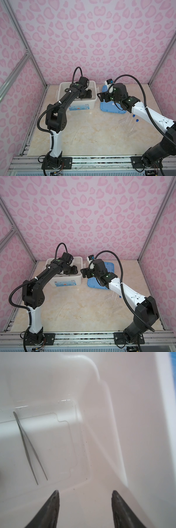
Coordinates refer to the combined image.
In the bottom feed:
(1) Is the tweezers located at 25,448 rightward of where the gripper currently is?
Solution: no
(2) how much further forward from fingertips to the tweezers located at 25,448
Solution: 0.108 metres.
